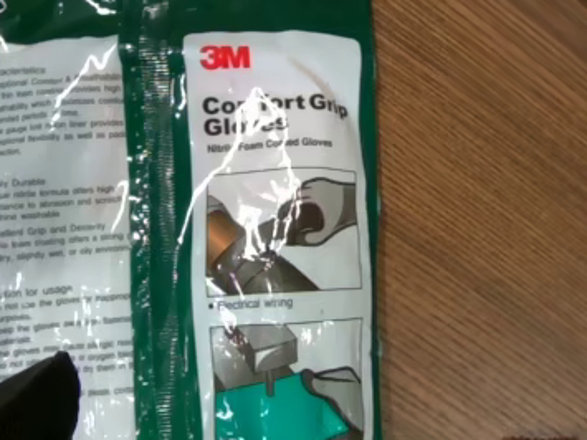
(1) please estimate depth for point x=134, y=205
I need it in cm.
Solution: about 17.5 cm
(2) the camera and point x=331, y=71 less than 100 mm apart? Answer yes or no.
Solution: no
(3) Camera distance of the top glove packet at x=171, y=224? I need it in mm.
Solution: about 174 mm
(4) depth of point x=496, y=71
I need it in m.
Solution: about 0.201 m
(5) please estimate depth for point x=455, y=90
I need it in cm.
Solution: about 19.9 cm
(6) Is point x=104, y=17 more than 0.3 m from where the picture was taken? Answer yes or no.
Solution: no
